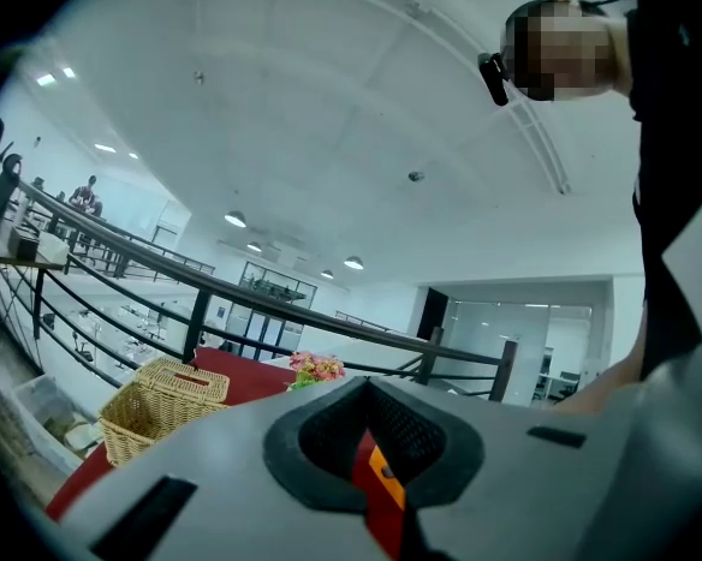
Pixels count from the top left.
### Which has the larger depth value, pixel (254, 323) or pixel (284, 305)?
pixel (254, 323)

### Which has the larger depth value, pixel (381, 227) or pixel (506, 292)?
pixel (381, 227)

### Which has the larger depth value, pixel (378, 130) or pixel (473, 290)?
pixel (473, 290)

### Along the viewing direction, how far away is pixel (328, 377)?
1.4 feet

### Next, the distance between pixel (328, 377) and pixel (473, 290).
14.7 feet

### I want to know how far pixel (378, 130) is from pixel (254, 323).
28.1 feet

